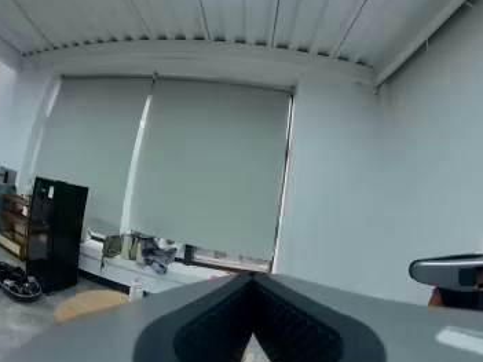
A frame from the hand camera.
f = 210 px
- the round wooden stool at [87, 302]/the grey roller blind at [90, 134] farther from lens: the grey roller blind
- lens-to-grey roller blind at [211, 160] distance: 228.1 cm
